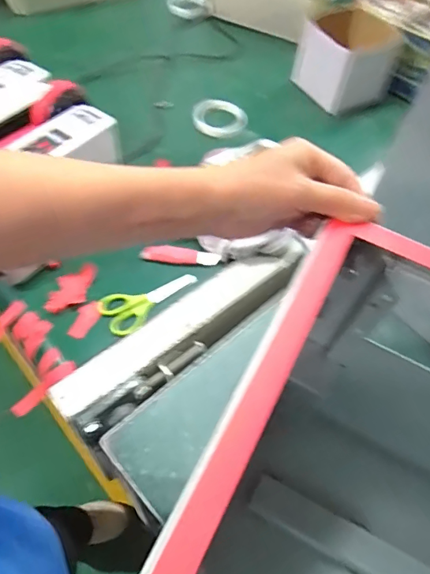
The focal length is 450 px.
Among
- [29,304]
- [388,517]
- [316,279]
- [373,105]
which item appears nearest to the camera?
[316,279]

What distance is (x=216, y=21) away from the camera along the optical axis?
1.044 metres

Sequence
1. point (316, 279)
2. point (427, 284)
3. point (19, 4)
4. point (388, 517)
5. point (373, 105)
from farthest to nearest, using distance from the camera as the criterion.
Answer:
point (19, 4), point (373, 105), point (388, 517), point (427, 284), point (316, 279)

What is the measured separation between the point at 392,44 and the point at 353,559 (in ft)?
2.588

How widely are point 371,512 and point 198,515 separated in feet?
1.191

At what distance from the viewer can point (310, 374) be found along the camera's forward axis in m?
0.418

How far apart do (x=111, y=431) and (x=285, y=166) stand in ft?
1.217

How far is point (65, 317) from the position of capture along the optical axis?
57.5cm

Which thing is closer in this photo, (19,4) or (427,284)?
(427,284)

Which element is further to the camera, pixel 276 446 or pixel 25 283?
pixel 25 283

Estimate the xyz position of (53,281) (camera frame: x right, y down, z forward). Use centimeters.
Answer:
(-21.4, -0.7, 60.1)

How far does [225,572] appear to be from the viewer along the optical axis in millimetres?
446

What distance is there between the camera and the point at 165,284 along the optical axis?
61.3 centimetres

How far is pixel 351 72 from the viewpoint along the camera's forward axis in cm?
80.9

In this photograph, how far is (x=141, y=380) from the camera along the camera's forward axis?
0.538m

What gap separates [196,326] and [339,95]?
1.793ft

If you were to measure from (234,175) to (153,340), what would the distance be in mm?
331

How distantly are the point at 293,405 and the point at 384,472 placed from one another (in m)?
0.122

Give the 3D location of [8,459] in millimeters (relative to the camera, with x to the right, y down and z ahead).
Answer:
(-576, 481, 1264)

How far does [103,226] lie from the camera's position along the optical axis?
27.2cm

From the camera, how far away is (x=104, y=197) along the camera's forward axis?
0.857ft

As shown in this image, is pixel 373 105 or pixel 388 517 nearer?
pixel 388 517

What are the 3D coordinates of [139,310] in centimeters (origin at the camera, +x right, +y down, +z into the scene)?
(-9.7, 3.1, 58.7)
